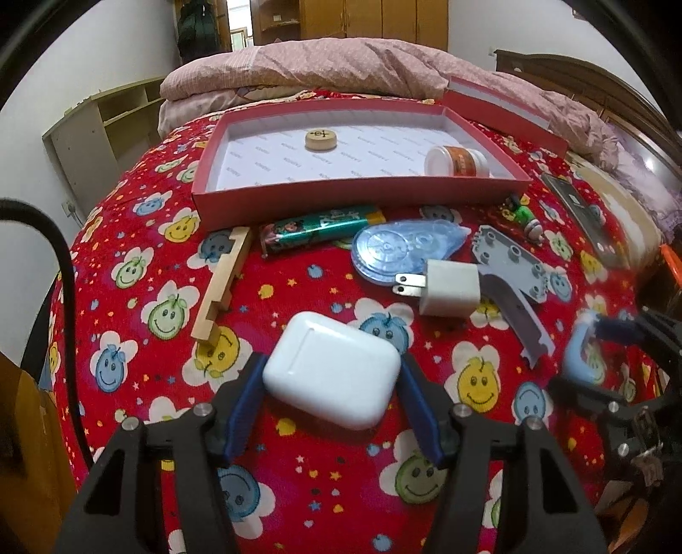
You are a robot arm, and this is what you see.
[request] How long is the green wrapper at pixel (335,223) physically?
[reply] 80 millimetres.
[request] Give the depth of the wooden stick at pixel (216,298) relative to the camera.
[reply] 131 millimetres.
